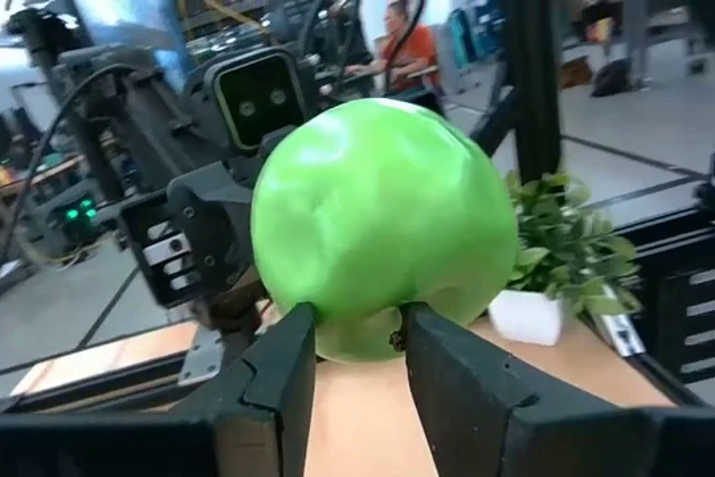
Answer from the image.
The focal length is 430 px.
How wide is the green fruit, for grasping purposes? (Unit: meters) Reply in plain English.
Just about 0.066 m.
